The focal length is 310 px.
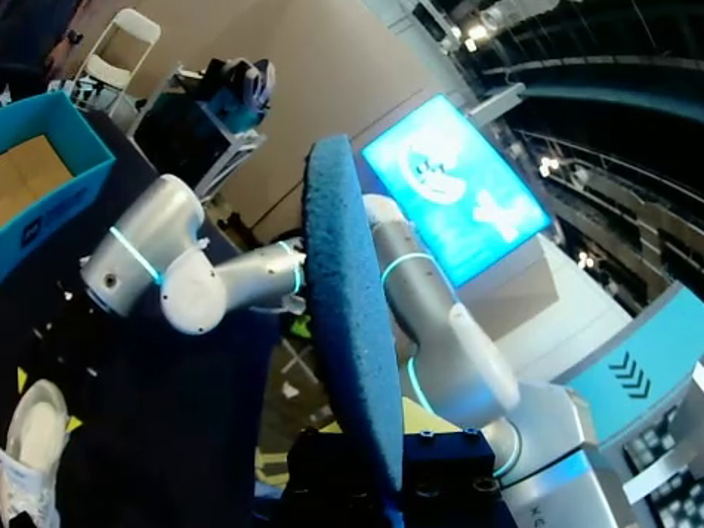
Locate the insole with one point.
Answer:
[354, 318]

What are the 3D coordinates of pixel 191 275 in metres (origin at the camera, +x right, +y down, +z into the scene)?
(-0.208, 0.013, 0.366)

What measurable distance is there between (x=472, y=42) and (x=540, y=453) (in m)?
7.044

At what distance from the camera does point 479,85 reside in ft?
18.073

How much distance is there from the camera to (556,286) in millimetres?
2706

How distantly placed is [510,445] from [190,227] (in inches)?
23.07

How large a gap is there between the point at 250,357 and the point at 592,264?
717.2 cm

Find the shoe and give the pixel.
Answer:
[31, 457]

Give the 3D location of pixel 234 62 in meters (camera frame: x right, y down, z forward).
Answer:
(-0.708, -1.140, 1.428)

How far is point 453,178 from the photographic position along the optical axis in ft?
5.323

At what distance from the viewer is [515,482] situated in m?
0.366

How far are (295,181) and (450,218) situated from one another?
1.192m

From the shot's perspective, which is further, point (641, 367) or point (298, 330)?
point (298, 330)

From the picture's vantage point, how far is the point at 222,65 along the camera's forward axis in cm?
145.5

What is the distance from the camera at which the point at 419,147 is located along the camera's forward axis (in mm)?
1714

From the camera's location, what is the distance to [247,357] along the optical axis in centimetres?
76.6

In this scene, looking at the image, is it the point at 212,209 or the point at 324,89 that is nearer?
the point at 324,89

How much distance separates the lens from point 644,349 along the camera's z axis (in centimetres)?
131.4

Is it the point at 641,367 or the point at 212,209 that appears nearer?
the point at 641,367
